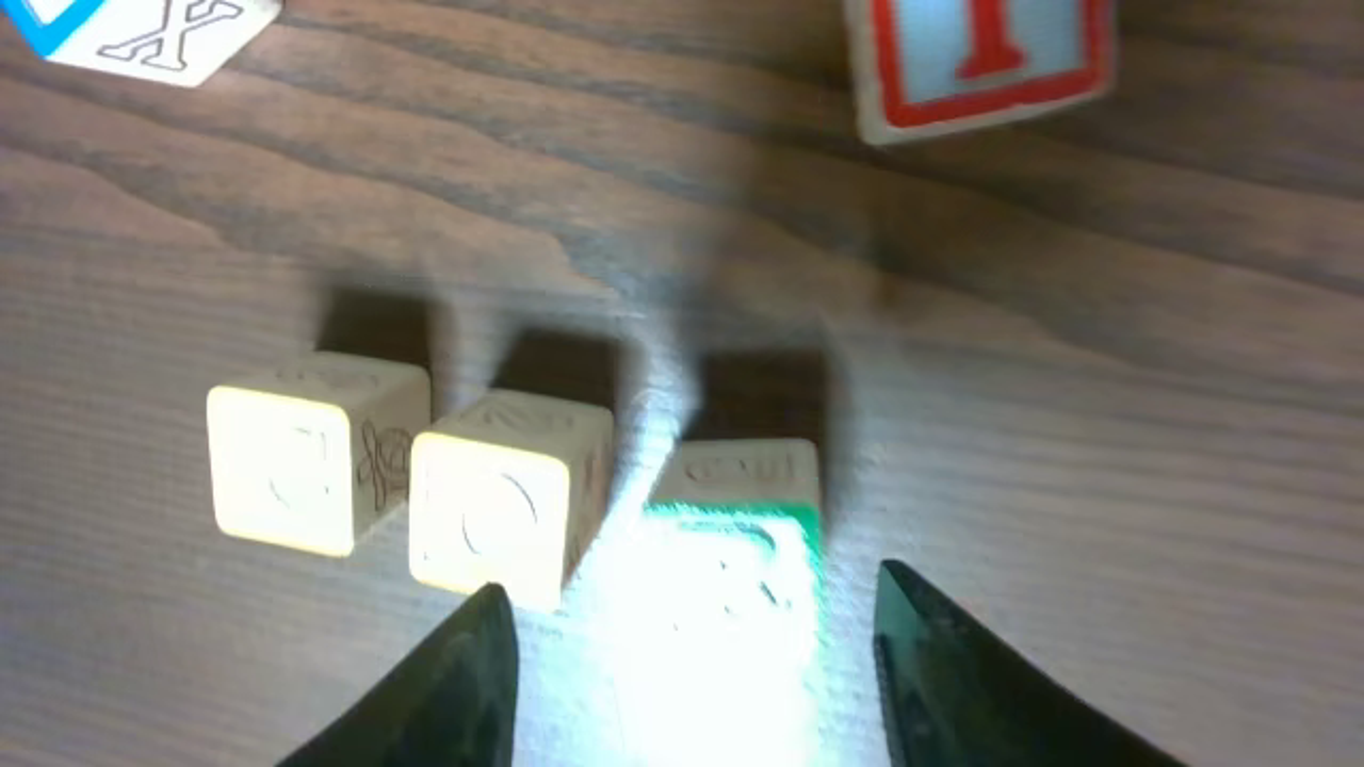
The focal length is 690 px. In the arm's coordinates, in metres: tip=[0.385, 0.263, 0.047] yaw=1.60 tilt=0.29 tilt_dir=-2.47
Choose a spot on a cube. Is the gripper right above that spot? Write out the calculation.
Cube: at (314, 422)
Spot straight below the gripper: (698, 560)
Gap right in the picture ≈ -0.071 m
Gap up in the picture ≈ 0.020 m
Picture right, in the arm's axes = (cos(yaw), sin(yaw)) = (cos(1.60), sin(1.60)) = (-0.029, 1.000)
Picture up, in the arm's axes = (-sin(yaw), cos(yaw)) = (-1.000, -0.029)
Move = gap right · picture right + gap up · picture up = -0.071 · (-0.029, 1.000) + 0.020 · (-1.000, -0.029) = (-0.018, -0.072) m
Target = tip + move = (0.385, 0.263) + (-0.018, -0.072) = (0.367, 0.191) m
Length of the move = √((-0.018)² + (-0.072)²) = 0.074 m
Lined up (within 0.02 m)? 0.074 ≥ 0.02, so no
